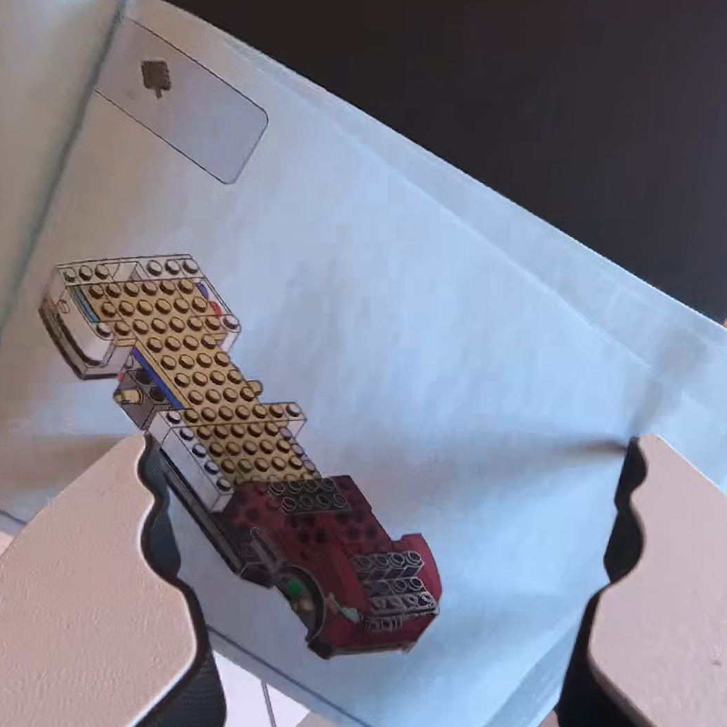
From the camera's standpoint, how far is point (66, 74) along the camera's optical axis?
6.27 inches

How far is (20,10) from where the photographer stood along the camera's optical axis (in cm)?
15.5

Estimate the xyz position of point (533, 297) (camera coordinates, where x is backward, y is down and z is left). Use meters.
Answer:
(-0.127, -0.012, -0.039)

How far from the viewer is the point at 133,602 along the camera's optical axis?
0.08 metres

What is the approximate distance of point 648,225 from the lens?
0.397ft

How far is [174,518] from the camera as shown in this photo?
147 millimetres

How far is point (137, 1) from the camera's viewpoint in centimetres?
15.1

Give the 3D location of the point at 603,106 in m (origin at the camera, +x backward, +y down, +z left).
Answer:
(-0.124, -0.050, -0.050)

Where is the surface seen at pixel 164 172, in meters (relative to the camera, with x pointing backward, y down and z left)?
(-0.149, -0.043, 0.047)

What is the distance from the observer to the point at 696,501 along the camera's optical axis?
0.303 ft

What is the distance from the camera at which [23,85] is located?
0.517ft

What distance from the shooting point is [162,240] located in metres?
0.15
